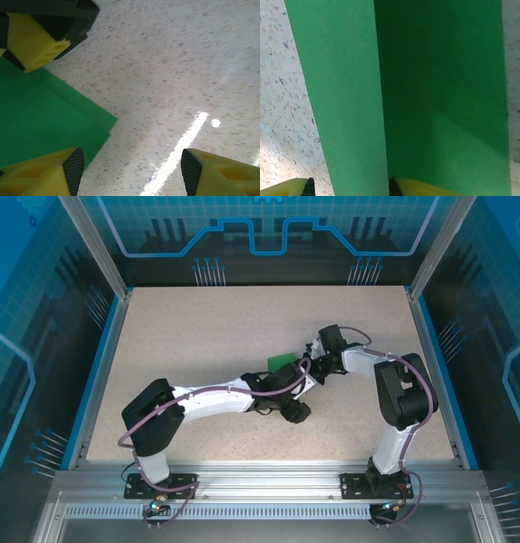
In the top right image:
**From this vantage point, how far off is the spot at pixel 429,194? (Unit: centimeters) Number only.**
8.2

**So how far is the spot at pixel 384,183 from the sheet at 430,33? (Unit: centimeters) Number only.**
4.5

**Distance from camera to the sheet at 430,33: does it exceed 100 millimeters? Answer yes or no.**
no

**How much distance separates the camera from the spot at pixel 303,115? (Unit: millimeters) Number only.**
179

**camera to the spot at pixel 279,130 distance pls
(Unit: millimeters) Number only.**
209

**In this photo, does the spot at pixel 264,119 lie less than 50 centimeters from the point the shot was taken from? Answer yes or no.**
yes

